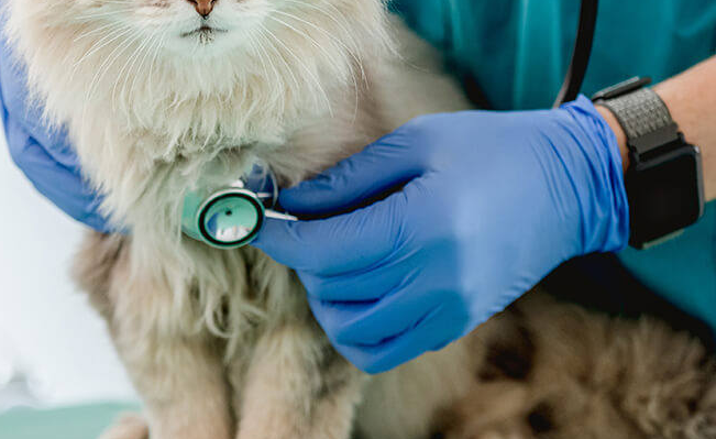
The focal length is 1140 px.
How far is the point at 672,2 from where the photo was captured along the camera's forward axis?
117 cm

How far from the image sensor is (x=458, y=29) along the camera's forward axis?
4.37 feet

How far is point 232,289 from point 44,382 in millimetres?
1584

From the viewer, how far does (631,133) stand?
1.05 meters

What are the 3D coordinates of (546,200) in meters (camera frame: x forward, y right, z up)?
(1.06, 0.18, 0.02)

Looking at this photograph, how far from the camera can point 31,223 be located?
2.48m

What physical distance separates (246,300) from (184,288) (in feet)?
0.20

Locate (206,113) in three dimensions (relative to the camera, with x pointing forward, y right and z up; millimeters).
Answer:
(995, -133, 93)

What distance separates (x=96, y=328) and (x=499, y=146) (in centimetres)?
162

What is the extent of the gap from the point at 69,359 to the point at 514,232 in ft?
5.54

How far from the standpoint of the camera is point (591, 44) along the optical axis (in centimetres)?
113

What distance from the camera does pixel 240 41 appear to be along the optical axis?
0.96 metres

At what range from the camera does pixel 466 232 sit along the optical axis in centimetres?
103

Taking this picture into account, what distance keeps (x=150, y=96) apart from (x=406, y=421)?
468 mm

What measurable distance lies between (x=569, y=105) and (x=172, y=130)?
1.25 ft

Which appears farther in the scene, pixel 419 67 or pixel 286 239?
pixel 419 67

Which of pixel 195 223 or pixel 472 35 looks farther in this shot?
pixel 472 35

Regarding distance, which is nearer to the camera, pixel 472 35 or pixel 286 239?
pixel 286 239

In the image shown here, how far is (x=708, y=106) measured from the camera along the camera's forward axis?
3.42 ft

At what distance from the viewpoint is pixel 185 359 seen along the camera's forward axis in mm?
1118

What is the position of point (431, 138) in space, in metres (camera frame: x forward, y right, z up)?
(1.06, 0.07, 0.08)
